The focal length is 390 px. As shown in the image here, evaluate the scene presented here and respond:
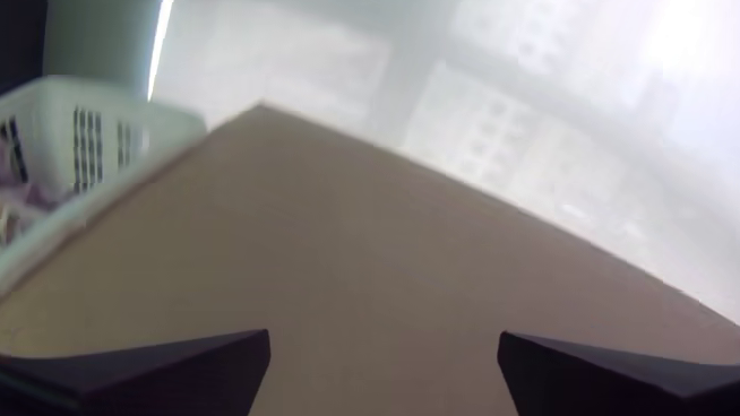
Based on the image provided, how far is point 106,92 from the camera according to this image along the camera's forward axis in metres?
0.471

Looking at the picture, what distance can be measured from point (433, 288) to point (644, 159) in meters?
0.601

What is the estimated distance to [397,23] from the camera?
648 mm

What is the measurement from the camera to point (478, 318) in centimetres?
33.9

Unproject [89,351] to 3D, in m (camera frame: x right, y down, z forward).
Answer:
(-0.180, 0.086, 0.189)

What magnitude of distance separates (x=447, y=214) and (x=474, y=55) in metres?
0.338

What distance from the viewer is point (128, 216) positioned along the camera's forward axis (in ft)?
0.986

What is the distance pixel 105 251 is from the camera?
0.260m

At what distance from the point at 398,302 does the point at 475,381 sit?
0.309 feet

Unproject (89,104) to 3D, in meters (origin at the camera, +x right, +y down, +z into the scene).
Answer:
(-0.435, -0.172, 0.480)

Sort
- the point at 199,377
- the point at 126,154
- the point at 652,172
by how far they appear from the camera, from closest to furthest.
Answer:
the point at 199,377 < the point at 126,154 < the point at 652,172

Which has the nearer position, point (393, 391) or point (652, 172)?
point (393, 391)

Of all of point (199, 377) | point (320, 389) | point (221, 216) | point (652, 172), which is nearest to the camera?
point (199, 377)

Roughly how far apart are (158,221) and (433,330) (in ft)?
0.843

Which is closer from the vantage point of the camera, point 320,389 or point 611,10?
point 320,389

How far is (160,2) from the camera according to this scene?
0.698 m

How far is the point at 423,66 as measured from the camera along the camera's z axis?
675 millimetres

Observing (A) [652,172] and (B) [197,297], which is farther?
(A) [652,172]

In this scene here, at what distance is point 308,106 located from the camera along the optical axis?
750 mm

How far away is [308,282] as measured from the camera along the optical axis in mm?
311

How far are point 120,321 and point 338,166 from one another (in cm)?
33.4

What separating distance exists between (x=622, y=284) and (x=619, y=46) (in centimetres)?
43.3

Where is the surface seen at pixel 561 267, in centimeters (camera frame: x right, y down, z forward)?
(25.8, 7.6, 47.7)
